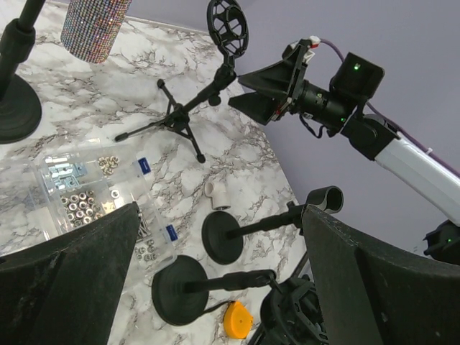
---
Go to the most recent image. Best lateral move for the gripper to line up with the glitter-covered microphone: left.
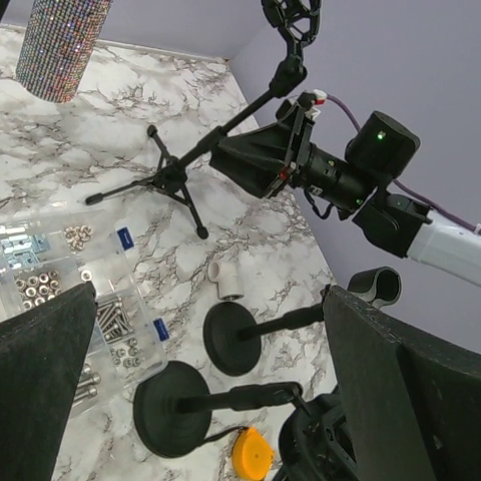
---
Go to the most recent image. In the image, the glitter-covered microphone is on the left.
